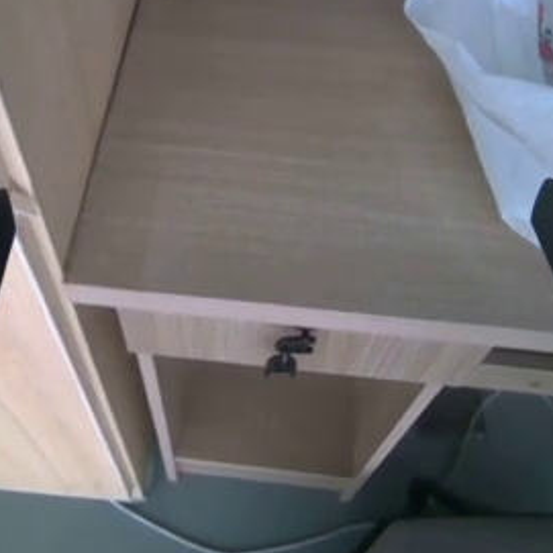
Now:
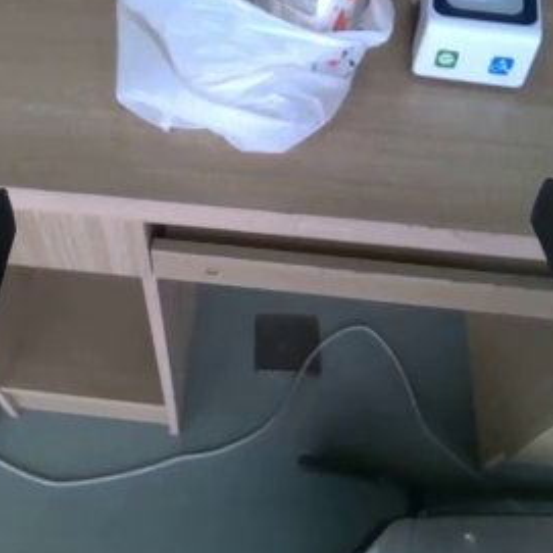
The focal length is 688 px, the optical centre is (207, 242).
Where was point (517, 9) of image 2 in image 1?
out of view
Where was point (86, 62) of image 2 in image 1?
[414, 159]
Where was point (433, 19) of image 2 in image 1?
out of view
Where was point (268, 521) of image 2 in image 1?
out of view
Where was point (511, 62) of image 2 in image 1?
out of view
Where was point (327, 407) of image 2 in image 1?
[500, 472]
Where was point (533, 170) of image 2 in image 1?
out of view
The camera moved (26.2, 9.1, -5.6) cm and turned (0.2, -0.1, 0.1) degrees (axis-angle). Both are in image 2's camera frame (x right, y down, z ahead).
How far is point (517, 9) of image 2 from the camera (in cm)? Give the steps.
In image 1: out of view, so can't triangulate
Estimated depth ~ 53.7 cm
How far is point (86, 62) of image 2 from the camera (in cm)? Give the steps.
In image 1: (414, 159)
Lens distortion: small
Corrected for the turn = (414, 159) rotated by (-0.2, 0.1, -0.1) degrees = (415, 161)
Shift in x = 415 - 86 = 329 px
Pixels from centre = 415 - 207 = 208 px
Depth = (focal length * move right - pixels from centre * move ahead) / shift = (688 * 26.2 - 208 * (-5.6)) / 329 = (18025.6 - (-1164.8)) / 329 = 19190.4 / 329 = 58.3 cm
